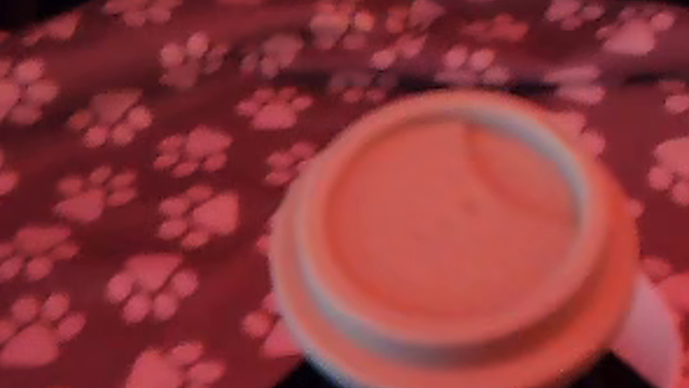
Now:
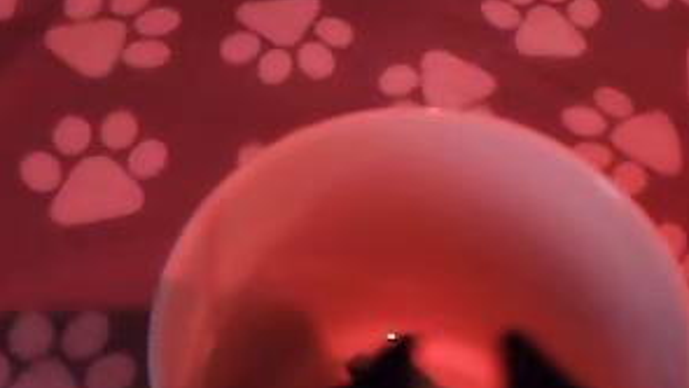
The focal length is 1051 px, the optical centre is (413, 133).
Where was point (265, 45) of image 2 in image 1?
hidden
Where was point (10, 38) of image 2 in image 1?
[233, 244]
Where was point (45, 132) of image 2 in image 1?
[258, 300]
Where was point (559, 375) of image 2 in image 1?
on the gripper
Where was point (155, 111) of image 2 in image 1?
hidden
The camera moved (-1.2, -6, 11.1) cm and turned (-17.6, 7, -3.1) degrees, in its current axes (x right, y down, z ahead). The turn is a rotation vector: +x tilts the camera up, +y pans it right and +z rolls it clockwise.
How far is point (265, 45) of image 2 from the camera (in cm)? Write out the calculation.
Same point in image 1: hidden, so can't triangulate
Depth by eye ≈ 28.0 cm
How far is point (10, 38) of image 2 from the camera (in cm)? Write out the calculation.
Same point in image 1: (233, 244)
Lens distortion: small
Without the rotation = (233, 244) rotated by (17.6, -7, 3.1) degrees = (95, -98)
Parallax in y = -98 − 38 = -136 px
Pixels from centre = -98 − 133 = -231 px
Depth = (focal length × move down − pixels from centre × move ahead) ÷ parallax = (1051 × (-6) − (-231) × 11.1) ÷ (-136) = (-6306 − (-2564.1)) ÷ (-136) = -3741.9 ÷ (-136) = 27.5 cm
